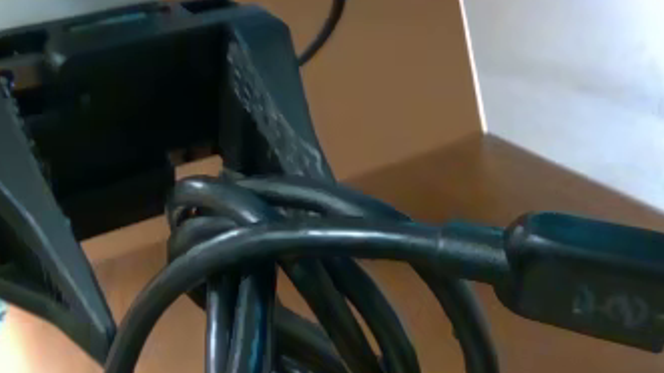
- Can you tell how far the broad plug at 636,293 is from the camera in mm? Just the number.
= 100
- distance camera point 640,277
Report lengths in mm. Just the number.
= 99
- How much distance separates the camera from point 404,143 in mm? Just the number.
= 1081
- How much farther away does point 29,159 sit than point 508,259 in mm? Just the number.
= 49
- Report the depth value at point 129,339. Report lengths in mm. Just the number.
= 111
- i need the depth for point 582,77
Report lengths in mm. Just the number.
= 830
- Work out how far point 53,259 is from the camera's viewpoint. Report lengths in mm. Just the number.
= 138
